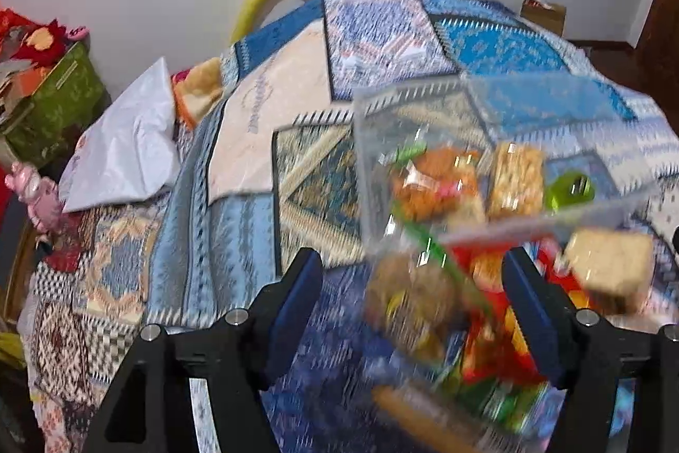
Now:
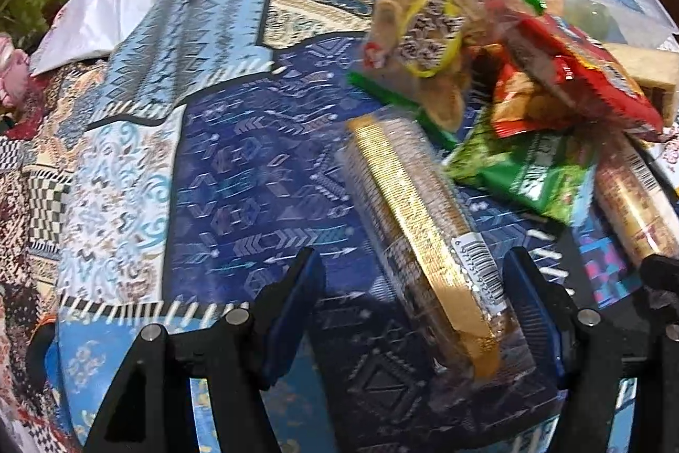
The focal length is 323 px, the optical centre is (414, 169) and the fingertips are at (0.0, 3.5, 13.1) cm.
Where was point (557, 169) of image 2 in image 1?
[512, 398]
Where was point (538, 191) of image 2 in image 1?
[497, 413]
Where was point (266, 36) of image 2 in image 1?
[283, 263]
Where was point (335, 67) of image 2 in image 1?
[344, 305]
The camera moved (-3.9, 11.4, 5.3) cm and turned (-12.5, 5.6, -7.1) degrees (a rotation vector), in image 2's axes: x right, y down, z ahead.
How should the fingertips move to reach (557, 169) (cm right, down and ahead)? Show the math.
Match in image 1: (512, 398)
Lens distortion: too large to triangulate
Depth ≈ 14.8 cm
Right of the camera ≈ 7.0 cm
Down from the camera ≈ 0.0 cm
Offset = (right, down, depth) - fingertips = (7.0, 0.0, 14.8) - (0.0, 3.5, 13.1) = (7.0, -3.5, 1.7) cm
Is that point where the fingertips would close? no
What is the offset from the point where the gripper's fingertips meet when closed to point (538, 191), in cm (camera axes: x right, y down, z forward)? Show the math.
Match in image 1: (497, 413)
Lens distortion: too large to triangulate
Depth ≈ 14.3 cm
Right of the camera ≈ 5.8 cm
Down from the camera ≈ 1.0 cm
Offset = (right, down, depth) - fingertips = (5.8, 1.0, 14.3) - (0.0, 3.5, 13.1) = (5.8, -2.5, 1.2) cm
Is that point where the fingertips would close? no
